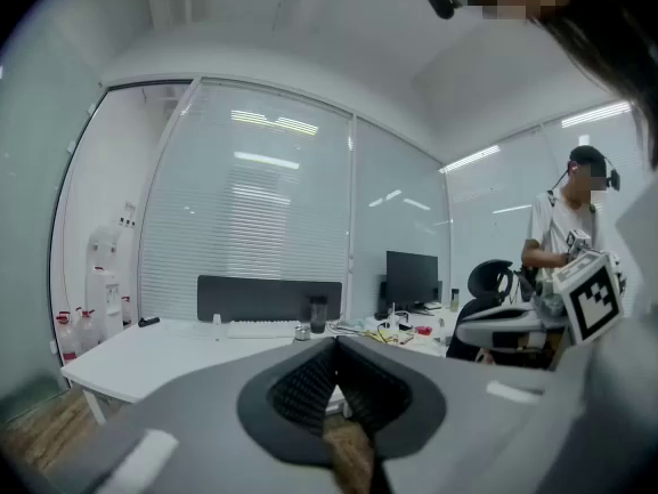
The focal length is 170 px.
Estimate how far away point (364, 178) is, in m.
1.182
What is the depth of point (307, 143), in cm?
102.4
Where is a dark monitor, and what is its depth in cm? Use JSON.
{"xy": [411, 274], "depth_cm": 110.8}
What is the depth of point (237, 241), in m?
0.833
